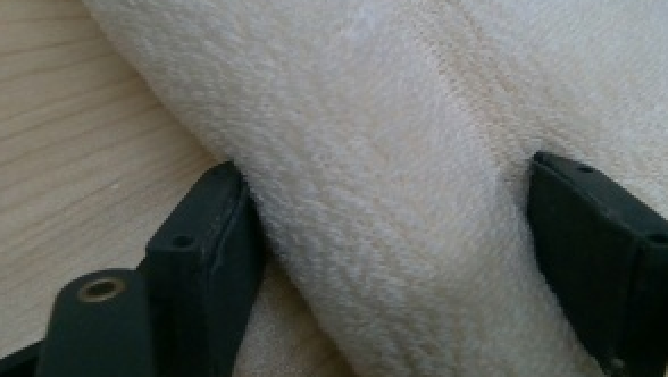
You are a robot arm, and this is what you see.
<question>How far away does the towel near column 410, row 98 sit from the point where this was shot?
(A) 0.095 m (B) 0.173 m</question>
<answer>A</answer>
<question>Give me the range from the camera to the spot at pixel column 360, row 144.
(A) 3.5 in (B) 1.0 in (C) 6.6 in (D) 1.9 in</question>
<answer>A</answer>
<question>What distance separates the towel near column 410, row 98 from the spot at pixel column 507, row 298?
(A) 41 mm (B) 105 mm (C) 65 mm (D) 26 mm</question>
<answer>A</answer>
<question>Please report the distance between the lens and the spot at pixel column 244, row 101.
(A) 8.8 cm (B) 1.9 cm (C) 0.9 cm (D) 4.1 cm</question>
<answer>A</answer>
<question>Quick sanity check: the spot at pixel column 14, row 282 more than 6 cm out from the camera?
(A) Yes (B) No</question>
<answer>A</answer>
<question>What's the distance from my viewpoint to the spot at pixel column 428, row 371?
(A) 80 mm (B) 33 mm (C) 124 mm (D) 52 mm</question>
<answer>A</answer>
